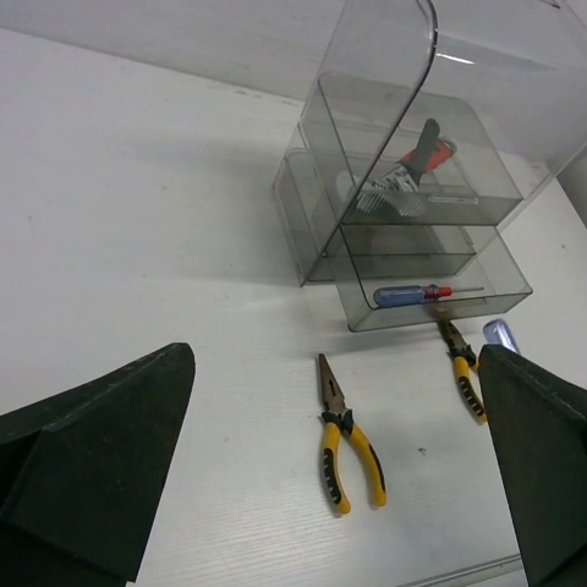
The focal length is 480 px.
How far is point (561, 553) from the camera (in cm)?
9.2
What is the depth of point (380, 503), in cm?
44.4
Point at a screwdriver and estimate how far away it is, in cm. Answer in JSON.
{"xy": [393, 296], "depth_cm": 51.9}
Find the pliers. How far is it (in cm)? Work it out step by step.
Pixel: (461, 351)
Endpoints: (452, 323), (484, 420)
Span in pixels = sqrt((484 - 452)^2 + (420 - 323)^2) = 102 px
True span: about 12.8 cm
Depth = focal length * true span / span in pixels = 480 * 12.8 / 102 = 60.2 cm
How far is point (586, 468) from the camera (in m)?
0.082
